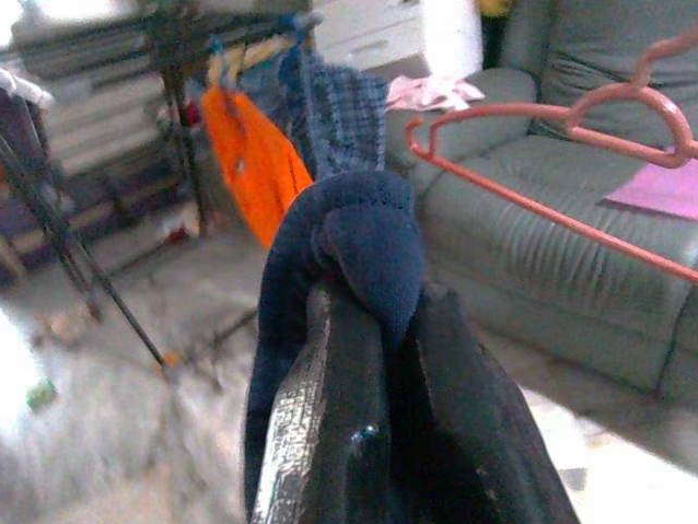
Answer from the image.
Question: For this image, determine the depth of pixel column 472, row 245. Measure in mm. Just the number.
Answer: 932

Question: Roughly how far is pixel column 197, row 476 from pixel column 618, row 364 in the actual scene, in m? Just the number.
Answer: 0.926

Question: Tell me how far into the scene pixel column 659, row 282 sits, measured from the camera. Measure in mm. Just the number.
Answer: 720

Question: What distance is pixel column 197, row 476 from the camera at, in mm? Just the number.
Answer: 964

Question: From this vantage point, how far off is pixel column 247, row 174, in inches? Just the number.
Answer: 33.5

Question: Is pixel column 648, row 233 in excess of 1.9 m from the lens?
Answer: no

